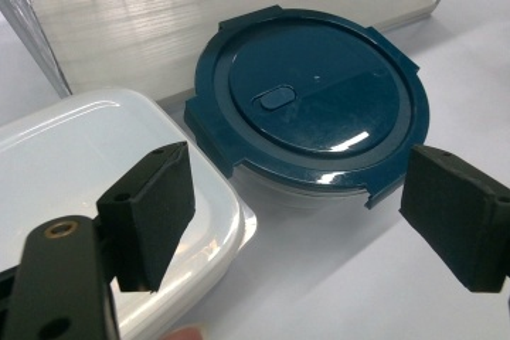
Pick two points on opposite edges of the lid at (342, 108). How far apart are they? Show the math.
True size ~ 14.1 cm
Opposite edges: (196, 78), (426, 126)
Size in the image = sqrt((426 - 196)**2 + (126 - 78)**2) = 235 px
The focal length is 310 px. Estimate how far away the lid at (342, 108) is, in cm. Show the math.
Distance = focal length * true size / size in the image = 310 * 14.1 / 235 = 18.6 cm
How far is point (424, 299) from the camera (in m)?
0.198
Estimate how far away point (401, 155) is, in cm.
17.1
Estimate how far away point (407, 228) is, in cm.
22.2
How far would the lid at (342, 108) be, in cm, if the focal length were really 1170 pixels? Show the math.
Distance = focal length * true size / size in the image = 1170 * 14.1 / 235 = 70.2 cm
